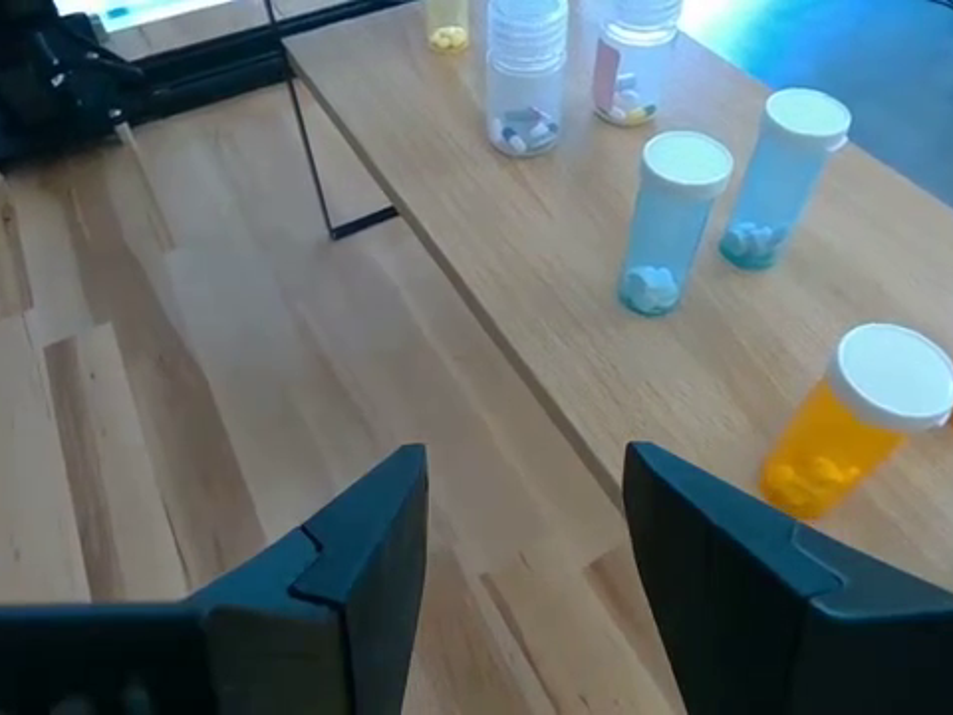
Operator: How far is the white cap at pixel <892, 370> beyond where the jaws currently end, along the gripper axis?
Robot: 4 centimetres
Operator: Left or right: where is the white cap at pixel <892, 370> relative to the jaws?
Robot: Right
